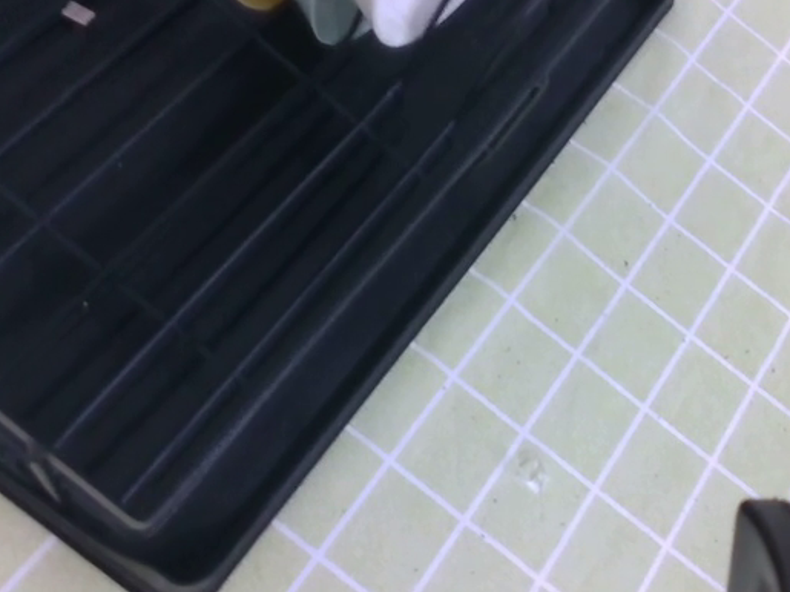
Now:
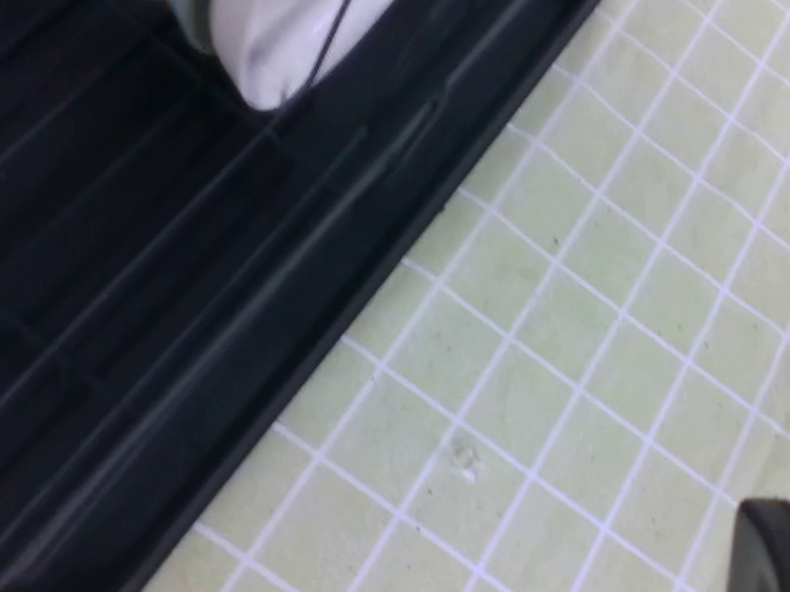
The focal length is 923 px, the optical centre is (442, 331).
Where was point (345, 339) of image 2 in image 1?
[419, 349]
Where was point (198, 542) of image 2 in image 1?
[273, 535]
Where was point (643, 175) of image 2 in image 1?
[713, 202]
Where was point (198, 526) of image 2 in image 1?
[276, 519]
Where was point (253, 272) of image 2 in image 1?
[336, 279]
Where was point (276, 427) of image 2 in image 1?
[349, 430]
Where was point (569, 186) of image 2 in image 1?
[640, 210]
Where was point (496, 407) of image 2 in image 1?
[562, 421]
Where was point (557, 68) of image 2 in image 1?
[627, 93]
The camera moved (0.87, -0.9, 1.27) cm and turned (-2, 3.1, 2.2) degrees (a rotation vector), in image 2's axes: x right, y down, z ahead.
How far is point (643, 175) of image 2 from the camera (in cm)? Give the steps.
In image 1: (713, 202)
Lens distortion: small
Without the rotation = (713, 202) rotated by (2, -3.1, -2.2) degrees = (655, 162)
Shift in y = 162 - 175 = -13 px
Pixels from centre = 162 - 331 = -169 px
Depth = (focal length · move down - pixels from centre · move ahead) / shift = (923 · (-0.9) - (-169) · 1.27) / (-13) = (-830.7 - (-214.63)) / (-13) = -616.07 / (-13) = 47.4 cm
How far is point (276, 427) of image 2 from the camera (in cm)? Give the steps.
In image 1: (349, 430)
Lens distortion: small
Without the rotation = (349, 430) rotated by (2, -3.1, -2.2) degrees = (302, 403)
Shift in x = 302 - 276 = 26 px
Pixels from centre = 302 - 442 = -140 px
Depth = (focal length · move right - pixels from centre · move ahead) / shift = (923 · 0.87 - (-140) · 1.27) / 26 = (803.01 - (-177.8)) / 26 = 980.81 / 26 = 37.7 cm
